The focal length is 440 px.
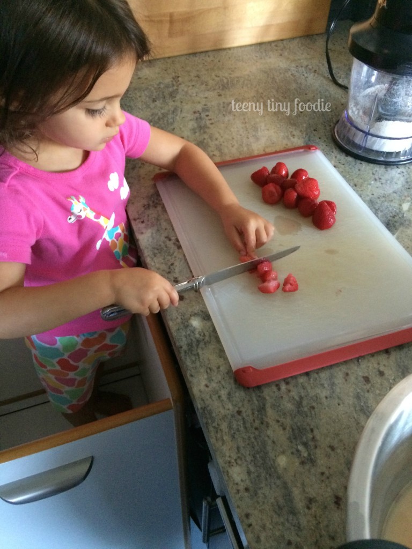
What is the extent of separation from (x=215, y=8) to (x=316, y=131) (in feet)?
1.33

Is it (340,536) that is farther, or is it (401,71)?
(401,71)

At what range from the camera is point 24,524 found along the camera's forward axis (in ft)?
2.42

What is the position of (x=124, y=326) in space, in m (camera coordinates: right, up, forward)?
(-0.16, -0.10, 0.86)

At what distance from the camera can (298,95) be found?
1.01 meters

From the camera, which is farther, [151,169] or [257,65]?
[257,65]

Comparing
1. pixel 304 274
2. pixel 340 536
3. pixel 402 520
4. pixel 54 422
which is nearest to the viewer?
pixel 340 536

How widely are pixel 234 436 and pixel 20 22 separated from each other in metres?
0.50

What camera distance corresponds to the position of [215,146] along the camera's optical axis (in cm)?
88

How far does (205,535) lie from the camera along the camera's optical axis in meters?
0.87

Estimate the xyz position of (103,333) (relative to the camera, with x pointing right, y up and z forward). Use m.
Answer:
(-0.19, -0.11, 0.83)

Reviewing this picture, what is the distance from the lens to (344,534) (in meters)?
0.42

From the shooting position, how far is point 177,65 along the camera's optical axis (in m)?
1.08

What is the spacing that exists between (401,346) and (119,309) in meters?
0.38

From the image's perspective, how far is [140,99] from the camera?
98 cm

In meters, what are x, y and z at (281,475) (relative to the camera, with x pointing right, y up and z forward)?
(0.08, -0.21, 0.46)

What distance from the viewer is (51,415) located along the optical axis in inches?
40.4

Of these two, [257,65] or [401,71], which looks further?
[257,65]

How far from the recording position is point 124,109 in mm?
959

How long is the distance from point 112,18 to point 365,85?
0.56m

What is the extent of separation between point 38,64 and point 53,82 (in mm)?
22

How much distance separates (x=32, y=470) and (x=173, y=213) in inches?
17.7

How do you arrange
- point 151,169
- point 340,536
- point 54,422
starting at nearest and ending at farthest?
point 340,536, point 151,169, point 54,422
